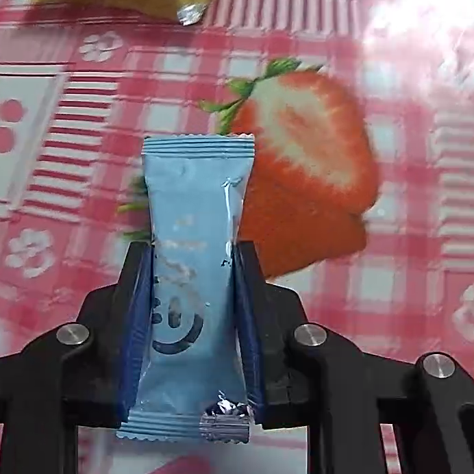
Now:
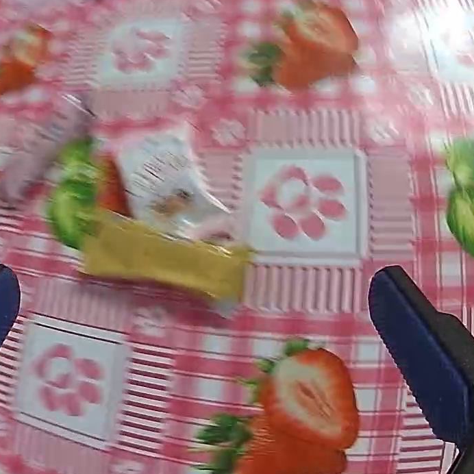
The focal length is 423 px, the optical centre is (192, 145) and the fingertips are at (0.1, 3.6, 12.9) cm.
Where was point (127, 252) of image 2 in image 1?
out of view
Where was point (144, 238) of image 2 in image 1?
out of view
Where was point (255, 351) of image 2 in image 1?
[226, 71]
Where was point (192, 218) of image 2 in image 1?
out of view
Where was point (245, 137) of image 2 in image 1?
out of view
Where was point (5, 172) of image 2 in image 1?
out of view
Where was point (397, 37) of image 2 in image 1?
out of view
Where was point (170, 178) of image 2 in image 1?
out of view
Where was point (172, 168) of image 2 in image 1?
out of view
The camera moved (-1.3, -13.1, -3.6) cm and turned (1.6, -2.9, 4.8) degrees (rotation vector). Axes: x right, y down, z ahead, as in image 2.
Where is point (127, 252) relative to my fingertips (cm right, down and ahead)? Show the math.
Same point in image 1: out of view, so can't triangulate
Depth by eye ~ 22.2 cm
Right of the camera ~ -3.5 cm
Down from the camera ~ 5.8 cm
Offset = (right, down, depth) - fingertips = (-3.5, 5.8, 22.2) - (0.1, 3.6, 12.9) = (-3.6, 2.2, 9.3) cm
Between the fingers? no
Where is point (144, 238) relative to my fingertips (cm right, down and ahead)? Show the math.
Same point in image 1: out of view, so can't triangulate
Depth by eye ~ 22.2 cm
Right of the camera = (x - centre x) * depth / focal length = (144 - 192) * 22.2 / 423 = -2.5 cm
Down from the camera = (y - centre y) * depth / focal length = (238 - 145) * 22.2 / 423 = 4.9 cm
Offset = (right, down, depth) - fingertips = (-2.5, 4.9, 22.2) - (0.1, 3.6, 12.9) = (-2.6, 1.3, 9.3) cm
Between the fingers? no
